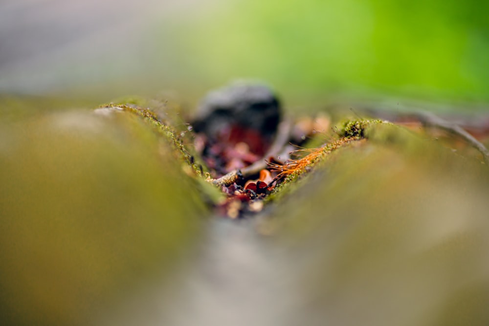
Input: How long is the dark round object from one end to the other in cm? Digits only.
Output: 3.0
